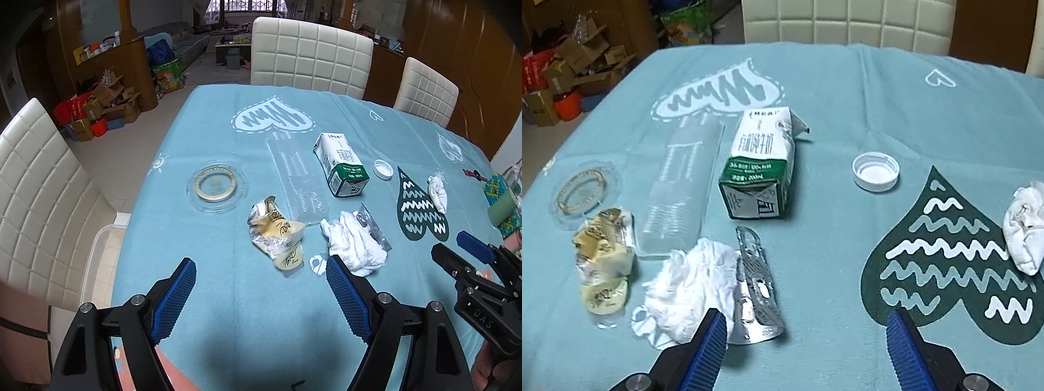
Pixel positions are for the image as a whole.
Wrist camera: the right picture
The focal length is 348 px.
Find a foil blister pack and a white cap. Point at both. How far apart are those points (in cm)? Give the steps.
Foil blister pack: pixel (756, 293), depth ≈ 21.0 cm
White cap: pixel (877, 170), depth ≈ 28.9 cm
Gap across the image ≈ 12.8 cm
Depth gap = 28.9 - 21.0 = 7.9 cm
Straight-line distance = √(gap across the image² + depth gap²) = √(12.8² + 7.9²) = 15.0 cm
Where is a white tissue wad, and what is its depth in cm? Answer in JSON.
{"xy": [688, 295], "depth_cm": 19.9}
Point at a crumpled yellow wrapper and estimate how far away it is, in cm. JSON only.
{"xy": [604, 261], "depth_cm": 21.3}
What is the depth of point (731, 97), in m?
0.387
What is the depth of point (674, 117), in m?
0.368
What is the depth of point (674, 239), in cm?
24.2
